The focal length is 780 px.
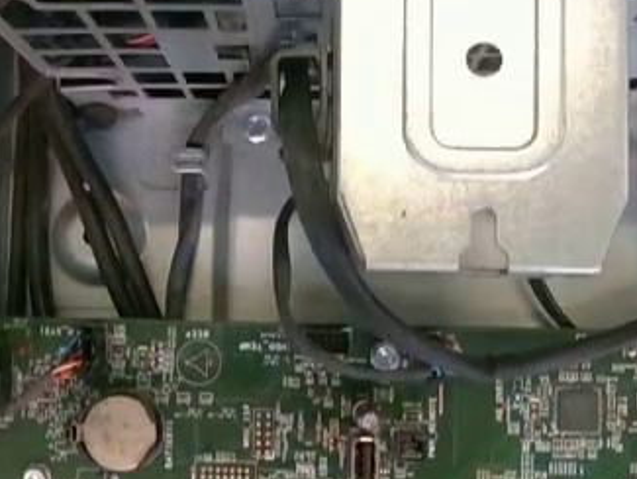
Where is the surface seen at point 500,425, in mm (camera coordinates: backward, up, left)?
(-209, -50, -49)

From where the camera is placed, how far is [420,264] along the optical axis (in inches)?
5.16

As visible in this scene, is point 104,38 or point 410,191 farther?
point 104,38

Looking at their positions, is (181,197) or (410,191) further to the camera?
(181,197)

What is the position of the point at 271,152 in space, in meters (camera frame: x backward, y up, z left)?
(-0.229, 0.025, 0.014)

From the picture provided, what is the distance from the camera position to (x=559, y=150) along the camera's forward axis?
0.133 m

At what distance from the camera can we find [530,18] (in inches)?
5.31

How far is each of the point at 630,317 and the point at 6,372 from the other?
17.6cm

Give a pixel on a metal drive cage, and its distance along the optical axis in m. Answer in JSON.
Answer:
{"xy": [489, 30], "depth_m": 0.135}

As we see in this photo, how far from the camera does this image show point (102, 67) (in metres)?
0.196

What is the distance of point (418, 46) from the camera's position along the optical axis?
13.4 centimetres

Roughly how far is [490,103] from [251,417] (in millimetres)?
113

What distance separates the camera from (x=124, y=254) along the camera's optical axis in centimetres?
22.2

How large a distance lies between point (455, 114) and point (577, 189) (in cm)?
2.4

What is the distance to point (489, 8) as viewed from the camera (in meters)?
0.135

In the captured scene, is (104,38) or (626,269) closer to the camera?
(104,38)

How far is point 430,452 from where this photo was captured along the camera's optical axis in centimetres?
20.7

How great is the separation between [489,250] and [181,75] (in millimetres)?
104
